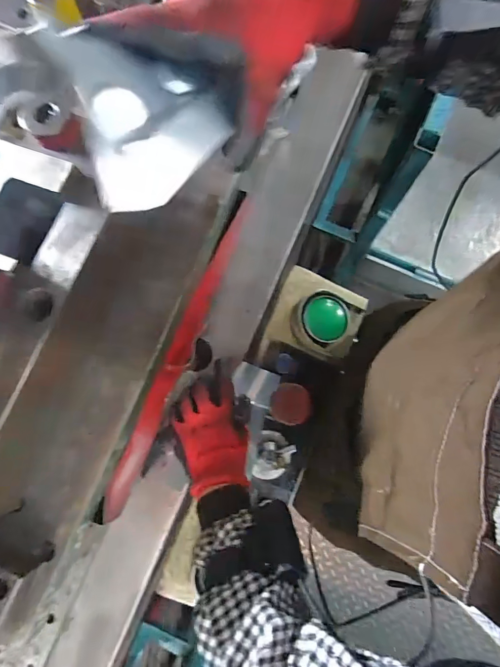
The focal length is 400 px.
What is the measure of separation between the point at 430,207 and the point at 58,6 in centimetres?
93.9

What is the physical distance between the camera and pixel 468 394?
0.749 feet

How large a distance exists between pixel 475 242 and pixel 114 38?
117.1 centimetres

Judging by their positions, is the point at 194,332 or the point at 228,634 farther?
the point at 194,332

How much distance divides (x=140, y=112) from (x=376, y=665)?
1.169 feet

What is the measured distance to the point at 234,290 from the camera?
1.927 ft

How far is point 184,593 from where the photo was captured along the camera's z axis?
538mm

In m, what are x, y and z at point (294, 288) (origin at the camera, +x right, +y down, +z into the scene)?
(0.068, -0.070, 0.609)

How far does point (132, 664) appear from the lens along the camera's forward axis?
873 millimetres

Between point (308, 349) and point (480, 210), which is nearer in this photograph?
point (308, 349)

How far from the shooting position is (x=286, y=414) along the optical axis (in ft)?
1.87

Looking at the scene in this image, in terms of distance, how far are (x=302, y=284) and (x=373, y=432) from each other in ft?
1.03

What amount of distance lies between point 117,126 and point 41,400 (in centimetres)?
28.7

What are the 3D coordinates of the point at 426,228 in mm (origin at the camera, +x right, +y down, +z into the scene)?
(468, -276, 1048)

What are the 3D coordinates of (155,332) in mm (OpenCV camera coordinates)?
(-108, -1, 453)

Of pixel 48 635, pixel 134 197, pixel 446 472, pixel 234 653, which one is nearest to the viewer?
pixel 134 197

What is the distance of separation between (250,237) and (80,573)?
0.50 meters

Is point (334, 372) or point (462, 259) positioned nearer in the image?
point (334, 372)

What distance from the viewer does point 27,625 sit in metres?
0.39

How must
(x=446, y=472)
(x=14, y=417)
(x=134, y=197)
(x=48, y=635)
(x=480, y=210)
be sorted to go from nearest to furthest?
(x=134, y=197) → (x=446, y=472) → (x=14, y=417) → (x=48, y=635) → (x=480, y=210)

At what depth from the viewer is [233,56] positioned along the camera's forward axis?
0.26 metres

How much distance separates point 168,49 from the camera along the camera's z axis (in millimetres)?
255

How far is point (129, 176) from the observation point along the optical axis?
204 mm
